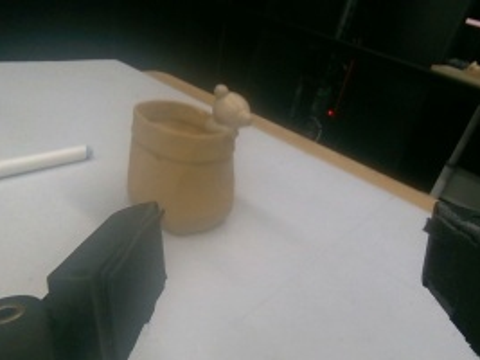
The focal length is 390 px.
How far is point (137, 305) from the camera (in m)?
0.082
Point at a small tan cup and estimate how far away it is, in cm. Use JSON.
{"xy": [180, 166], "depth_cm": 26.3}
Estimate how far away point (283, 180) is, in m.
0.410
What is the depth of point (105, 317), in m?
0.069
